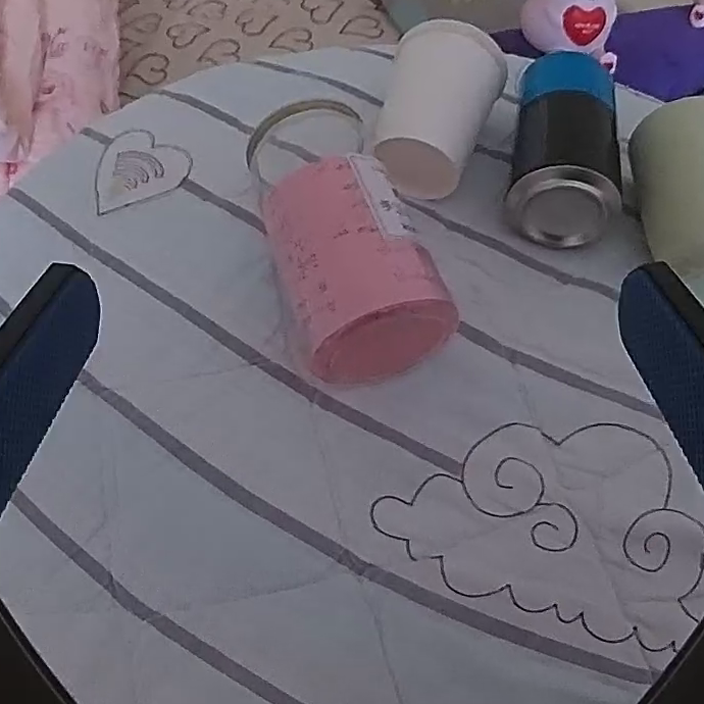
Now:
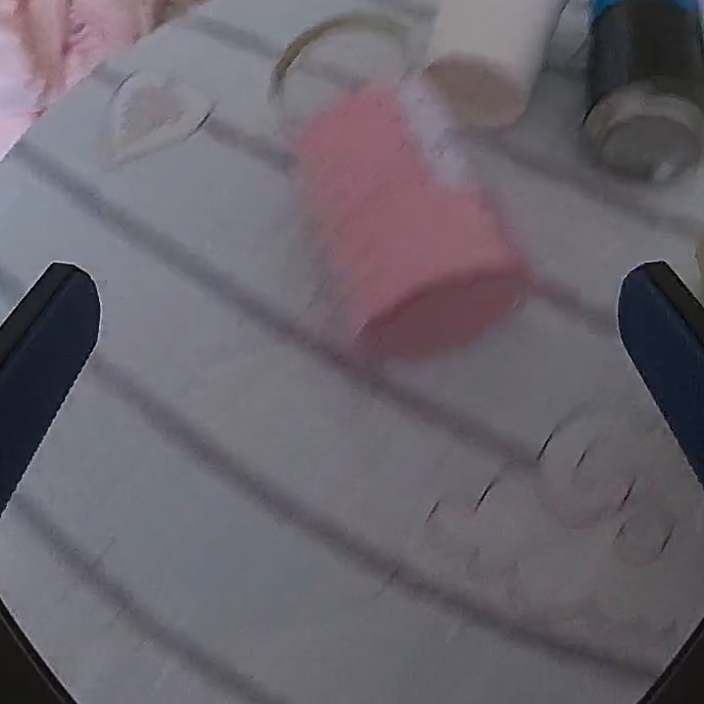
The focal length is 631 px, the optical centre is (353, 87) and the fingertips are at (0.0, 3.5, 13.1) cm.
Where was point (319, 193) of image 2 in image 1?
[282, 242]
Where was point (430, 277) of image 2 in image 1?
[376, 311]
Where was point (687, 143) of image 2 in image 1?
[595, 215]
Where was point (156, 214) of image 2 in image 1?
[138, 256]
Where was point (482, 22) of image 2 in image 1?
[423, 110]
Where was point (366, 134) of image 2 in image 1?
[325, 193]
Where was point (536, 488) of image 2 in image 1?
[461, 490]
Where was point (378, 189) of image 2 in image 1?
[333, 238]
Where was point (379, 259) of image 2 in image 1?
[332, 296]
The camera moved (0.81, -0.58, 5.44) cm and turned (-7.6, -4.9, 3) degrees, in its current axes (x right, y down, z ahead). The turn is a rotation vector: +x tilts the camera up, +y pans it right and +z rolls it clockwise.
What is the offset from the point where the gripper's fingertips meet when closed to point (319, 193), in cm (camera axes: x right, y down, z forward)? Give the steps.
Same point in image 1: (282, 242)
Lens distortion: too large to triangulate
Depth by eye ≈ 22.7 cm
Right of the camera = (x - centre x) × depth / focal length = (319 - 353) × 22.7 / 631 = -1.2 cm
Down from the camera = (y - centre y) × depth / focal length = (193 - 87) × 22.7 / 631 = 3.8 cm
Offset = (right, down, depth) - fingertips = (-1.2, 3.8, 22.7) - (0.0, 3.5, 13.1) = (-1.2, 0.3, 9.6) cm
Would closing now pinch that exact spot? no
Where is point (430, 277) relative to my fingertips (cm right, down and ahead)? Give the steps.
Same point in image 1: (376, 311)
Lens distortion: too large to triangulate
Depth by eye ≈ 18.3 cm
Right of the camera ≈ 2.3 cm
Down from the camera ≈ 5.7 cm
Offset = (right, down, depth) - fingertips = (2.3, 5.7, 18.3) - (0.0, 3.5, 13.1) = (2.3, 2.2, 5.2) cm
Would closing now pinch that exact spot? no
